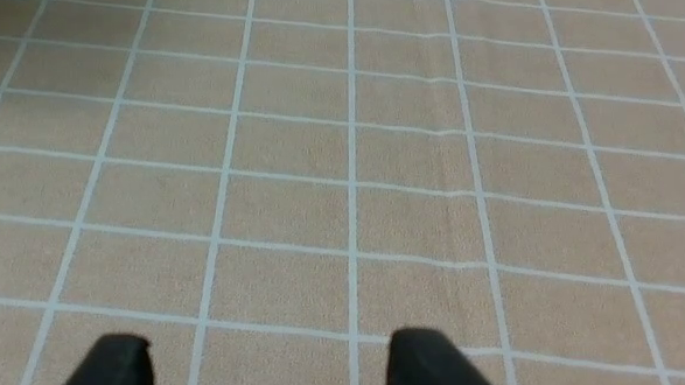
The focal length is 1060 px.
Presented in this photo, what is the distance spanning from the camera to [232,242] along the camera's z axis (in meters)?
0.371

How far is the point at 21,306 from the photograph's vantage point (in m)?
0.332

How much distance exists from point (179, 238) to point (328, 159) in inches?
3.00

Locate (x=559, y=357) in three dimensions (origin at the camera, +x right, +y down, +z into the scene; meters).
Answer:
(0.068, 0.052, 0.349)

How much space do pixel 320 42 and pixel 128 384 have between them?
39.5 cm

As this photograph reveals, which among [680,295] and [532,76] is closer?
[680,295]

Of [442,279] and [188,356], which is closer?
[188,356]

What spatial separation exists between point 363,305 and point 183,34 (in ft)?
0.598

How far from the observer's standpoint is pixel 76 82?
1.427ft

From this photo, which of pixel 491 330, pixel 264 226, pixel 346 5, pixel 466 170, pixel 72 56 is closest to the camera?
pixel 491 330

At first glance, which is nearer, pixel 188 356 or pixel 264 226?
pixel 188 356

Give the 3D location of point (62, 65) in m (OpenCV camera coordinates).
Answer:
(-0.120, -0.054, 0.443)

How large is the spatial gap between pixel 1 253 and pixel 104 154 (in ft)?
0.214

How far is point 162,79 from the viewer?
1.460 feet

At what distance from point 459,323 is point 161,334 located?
97 mm

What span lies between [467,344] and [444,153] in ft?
0.340

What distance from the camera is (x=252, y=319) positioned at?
13.52 inches

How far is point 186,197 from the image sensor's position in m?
0.386

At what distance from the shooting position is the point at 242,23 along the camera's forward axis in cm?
49.2

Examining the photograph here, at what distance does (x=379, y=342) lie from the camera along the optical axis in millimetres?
343

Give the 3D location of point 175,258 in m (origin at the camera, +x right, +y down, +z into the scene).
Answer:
(-0.057, 0.023, 0.360)

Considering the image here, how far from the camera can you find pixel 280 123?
43.1 cm

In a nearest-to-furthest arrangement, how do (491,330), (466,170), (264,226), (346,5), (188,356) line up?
(188,356) < (491,330) < (264,226) < (466,170) < (346,5)
